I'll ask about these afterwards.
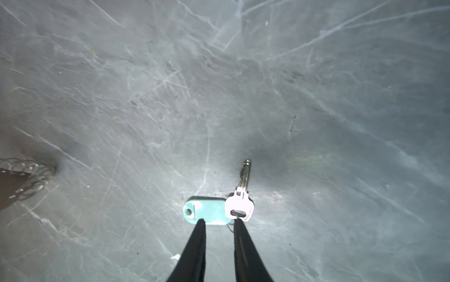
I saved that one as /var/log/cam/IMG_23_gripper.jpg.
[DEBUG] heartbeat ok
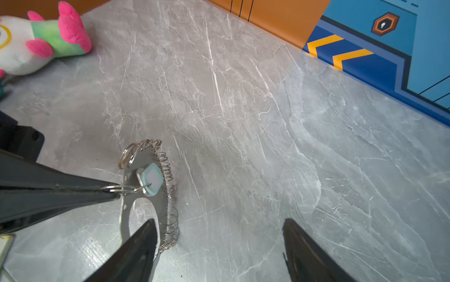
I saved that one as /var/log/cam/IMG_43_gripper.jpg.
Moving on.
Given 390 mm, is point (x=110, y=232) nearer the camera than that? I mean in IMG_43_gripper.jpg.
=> yes
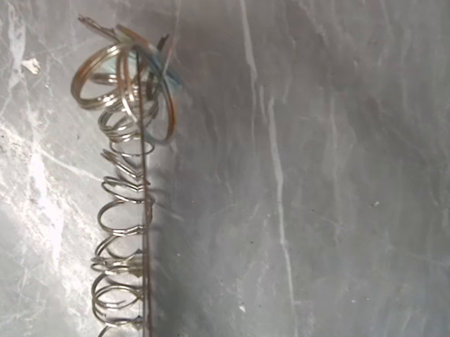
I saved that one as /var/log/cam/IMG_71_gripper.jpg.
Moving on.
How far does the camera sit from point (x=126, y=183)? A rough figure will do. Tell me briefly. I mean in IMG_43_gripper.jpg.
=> It's 120 mm away.
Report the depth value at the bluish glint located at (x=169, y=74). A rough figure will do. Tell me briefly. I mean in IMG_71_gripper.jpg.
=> Around 164 mm.
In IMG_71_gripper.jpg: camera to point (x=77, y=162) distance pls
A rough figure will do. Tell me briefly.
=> It's 168 mm away.
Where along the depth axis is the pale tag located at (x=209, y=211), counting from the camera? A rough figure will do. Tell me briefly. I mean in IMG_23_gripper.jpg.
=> I'd say 151 mm.
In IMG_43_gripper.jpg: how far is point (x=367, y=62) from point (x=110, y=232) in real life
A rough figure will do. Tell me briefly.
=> I get 700 mm.
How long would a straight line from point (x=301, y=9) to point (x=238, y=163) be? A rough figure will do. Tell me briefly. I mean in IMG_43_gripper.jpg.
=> 448 mm or so.
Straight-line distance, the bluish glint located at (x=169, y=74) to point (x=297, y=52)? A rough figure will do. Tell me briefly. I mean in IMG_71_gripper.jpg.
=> 52 mm or so.
